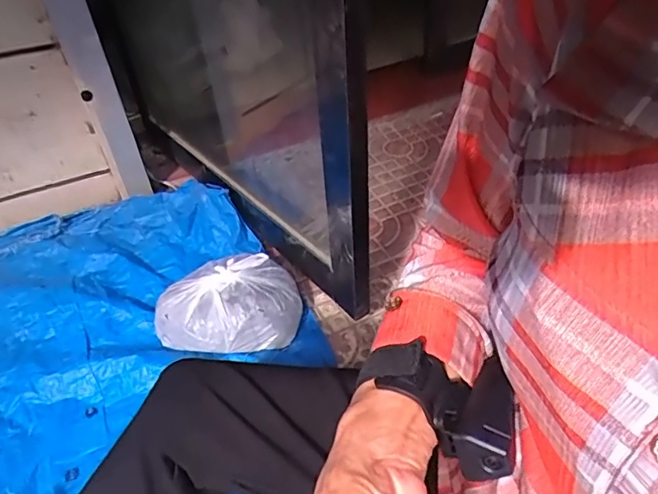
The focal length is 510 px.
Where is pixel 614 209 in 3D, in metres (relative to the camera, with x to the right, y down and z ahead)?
(0.107, -0.014, 0.192)

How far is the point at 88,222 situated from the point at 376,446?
47.08 inches

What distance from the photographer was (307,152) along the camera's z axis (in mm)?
1538

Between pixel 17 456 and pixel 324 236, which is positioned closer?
pixel 17 456

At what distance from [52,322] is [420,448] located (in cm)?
96.6

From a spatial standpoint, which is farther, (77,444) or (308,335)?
(308,335)

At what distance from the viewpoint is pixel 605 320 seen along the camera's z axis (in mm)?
197

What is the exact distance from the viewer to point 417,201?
52.80 inches

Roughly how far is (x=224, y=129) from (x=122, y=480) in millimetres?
1331

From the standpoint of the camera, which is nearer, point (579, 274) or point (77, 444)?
point (579, 274)

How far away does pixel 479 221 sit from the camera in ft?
1.13

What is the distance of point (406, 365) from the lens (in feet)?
0.98

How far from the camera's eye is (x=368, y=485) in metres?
0.25

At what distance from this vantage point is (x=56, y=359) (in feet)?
3.24

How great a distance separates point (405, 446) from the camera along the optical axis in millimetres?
282

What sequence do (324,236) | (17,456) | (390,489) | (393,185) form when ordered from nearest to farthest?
(390,489)
(17,456)
(324,236)
(393,185)

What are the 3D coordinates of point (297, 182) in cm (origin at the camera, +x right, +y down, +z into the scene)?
(-8.7, -17.9, 141.2)

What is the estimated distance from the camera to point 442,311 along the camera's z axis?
0.34 m

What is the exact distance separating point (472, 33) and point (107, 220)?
1.62 m

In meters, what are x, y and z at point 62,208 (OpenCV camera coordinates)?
(-0.666, -0.097, 1.281)

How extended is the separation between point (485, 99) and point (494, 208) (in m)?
0.07

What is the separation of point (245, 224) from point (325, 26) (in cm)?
62.4

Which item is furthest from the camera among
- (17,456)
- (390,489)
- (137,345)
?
(137,345)
